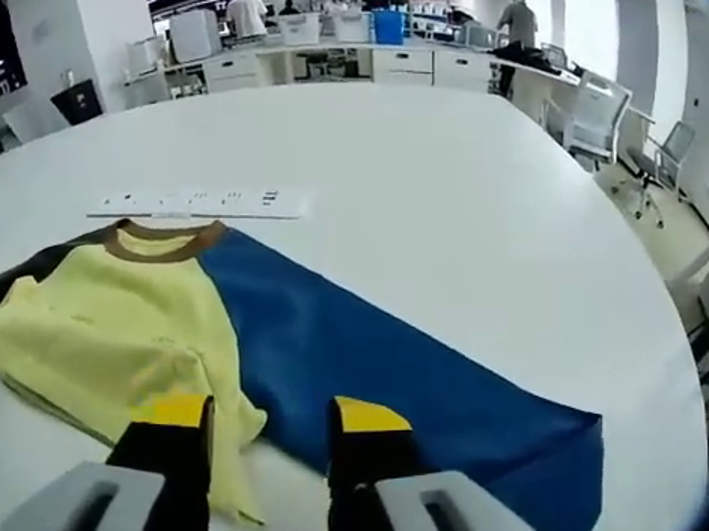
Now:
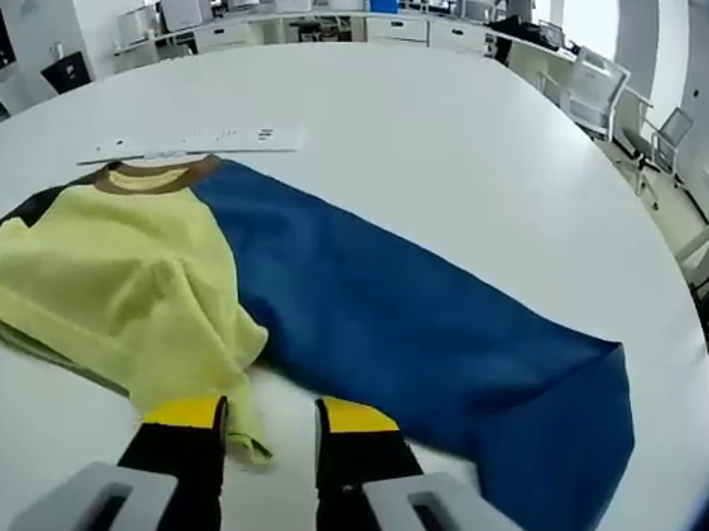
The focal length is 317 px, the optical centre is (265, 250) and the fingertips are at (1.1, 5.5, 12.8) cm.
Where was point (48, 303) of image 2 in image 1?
[60, 367]
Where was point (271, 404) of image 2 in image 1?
[269, 477]
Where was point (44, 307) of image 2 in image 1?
[55, 371]
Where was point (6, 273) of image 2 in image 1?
[20, 336]
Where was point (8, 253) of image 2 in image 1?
[21, 319]
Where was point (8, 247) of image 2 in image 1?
[21, 313]
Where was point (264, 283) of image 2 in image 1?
[264, 365]
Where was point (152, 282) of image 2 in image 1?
[159, 358]
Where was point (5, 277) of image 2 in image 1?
[18, 340]
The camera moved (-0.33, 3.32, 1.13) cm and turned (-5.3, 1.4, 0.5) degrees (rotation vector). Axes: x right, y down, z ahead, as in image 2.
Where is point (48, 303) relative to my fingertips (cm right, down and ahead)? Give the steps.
In image 1: (60, 367)
Lens distortion: too large to triangulate
Estimated depth ≈ 15.9 cm
Right of the camera ≈ -13.2 cm
Down from the camera ≈ 3.2 cm
From the fingertips = (right, down, depth) − fingertips = (-13.2, 3.2, 15.9) − (1.1, 5.5, 12.8) = (-14.3, -2.3, 3.1) cm
Between the fingers? no
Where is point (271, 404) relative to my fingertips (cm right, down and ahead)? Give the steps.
In image 1: (269, 477)
Lens distortion: too large to triangulate
Estimated depth ≈ 12.9 cm
Right of the camera ≈ 0.3 cm
Down from the camera ≈ 6.9 cm
From the fingertips = (right, down, depth) − fingertips = (0.3, 6.9, 12.9) − (1.1, 5.5, 12.8) = (-0.8, 1.4, 0.1) cm
Between the fingers? maybe
